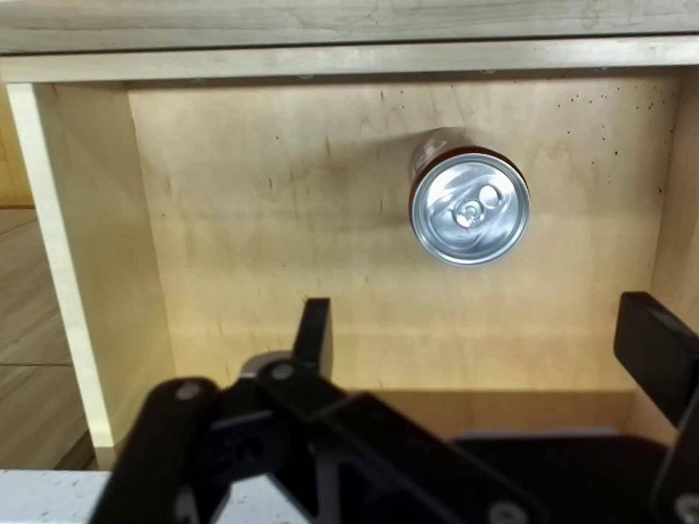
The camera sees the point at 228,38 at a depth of 22.4 cm.
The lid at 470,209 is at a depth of 24.2 cm.
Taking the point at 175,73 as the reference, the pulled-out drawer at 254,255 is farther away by 14.1 cm.
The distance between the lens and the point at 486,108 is 32.7 cm.
